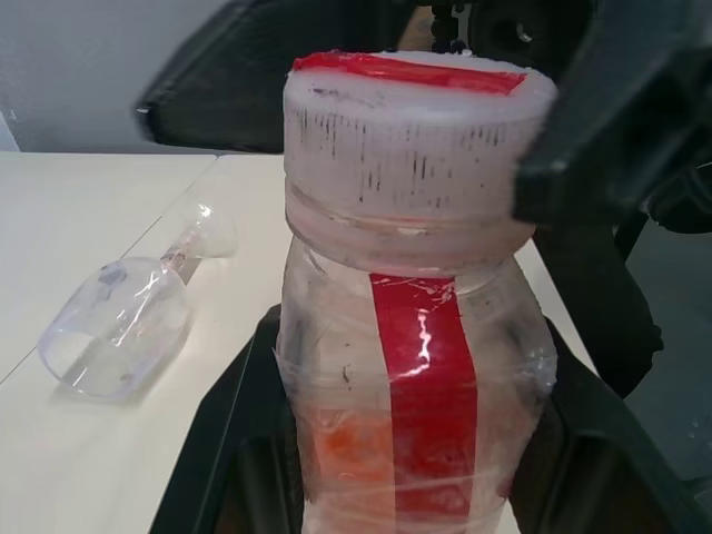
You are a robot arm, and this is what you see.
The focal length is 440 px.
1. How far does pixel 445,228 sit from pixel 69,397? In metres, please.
0.307
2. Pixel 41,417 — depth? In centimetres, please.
26.5
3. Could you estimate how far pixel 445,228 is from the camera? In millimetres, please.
55
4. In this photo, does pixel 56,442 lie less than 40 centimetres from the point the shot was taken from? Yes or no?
yes
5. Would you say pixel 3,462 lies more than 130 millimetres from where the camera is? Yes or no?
yes
